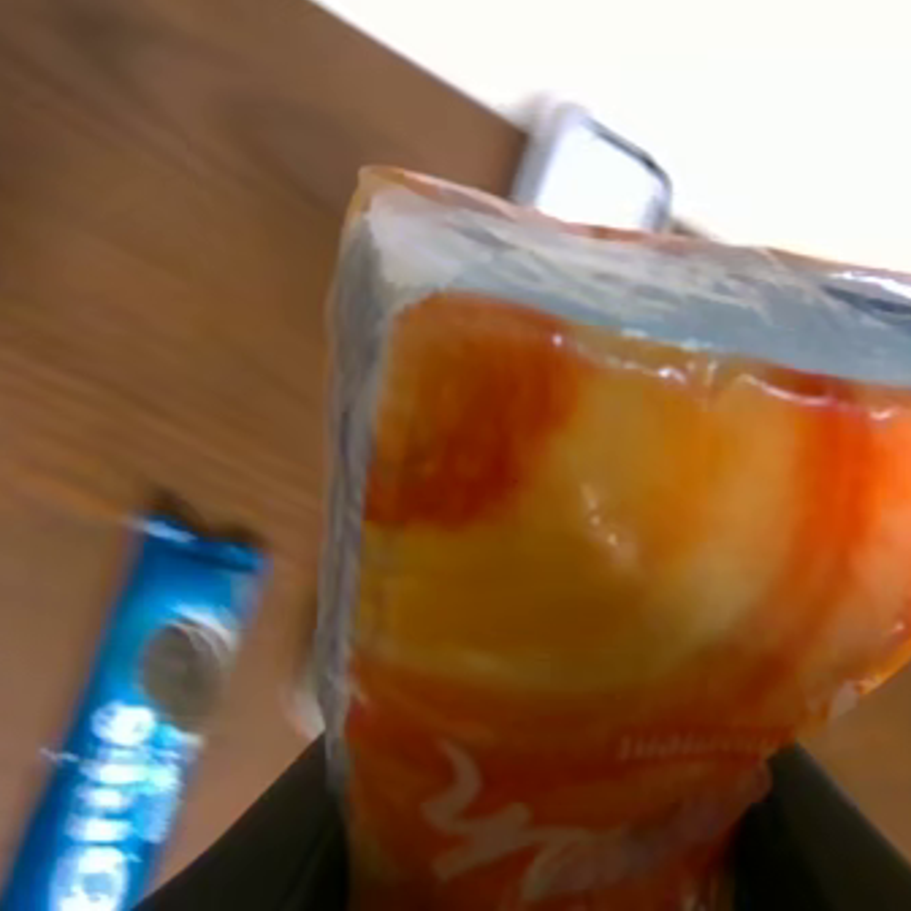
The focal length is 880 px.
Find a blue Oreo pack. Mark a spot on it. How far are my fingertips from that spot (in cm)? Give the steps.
Where the fingertips would meet: pixel (531, 736), depth ≈ 9.5 cm
Blue Oreo pack: pixel (183, 614), depth ≈ 42.2 cm
Forward = object depth - fingertip depth = 42.2 - 9.5 = 32.7 cm
Right of the fingertips ≈ -17.1 cm
Down from the fingertips ≈ 5.8 cm
Straight-line distance = √(forward² + right² + down²) = √(32.7² + (-17.1)² + 5.8²) = 37.4 cm
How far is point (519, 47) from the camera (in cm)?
54.2
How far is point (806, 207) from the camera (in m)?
0.620
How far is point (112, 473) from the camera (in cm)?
42.2
